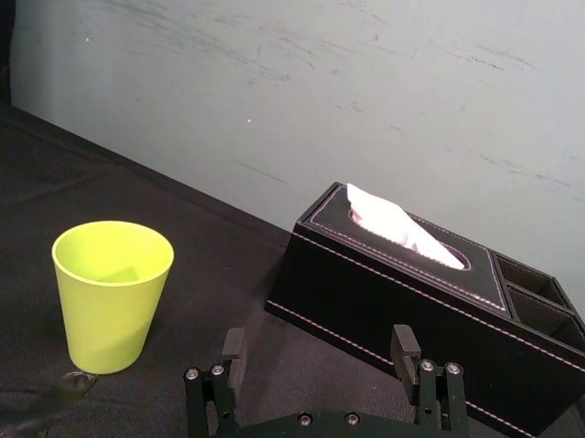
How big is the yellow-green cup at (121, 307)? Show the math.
Physical size ~ 9.4 cm
Edge pixels: (107, 220), (131, 363)
Size in the image = sqrt((131 - 107)**2 + (363 - 220)**2) = 145 px
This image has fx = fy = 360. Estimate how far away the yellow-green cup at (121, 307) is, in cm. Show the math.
Depth = focal length * physical size / size in the image = 360 * 9.4 / 145 = 23.3 cm
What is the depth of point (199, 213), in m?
0.43
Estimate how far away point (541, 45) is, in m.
0.51
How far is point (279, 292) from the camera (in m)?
0.31
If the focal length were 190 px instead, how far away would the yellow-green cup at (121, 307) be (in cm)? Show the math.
Depth = focal length * physical size / size in the image = 190 * 9.4 / 145 = 12.3 cm
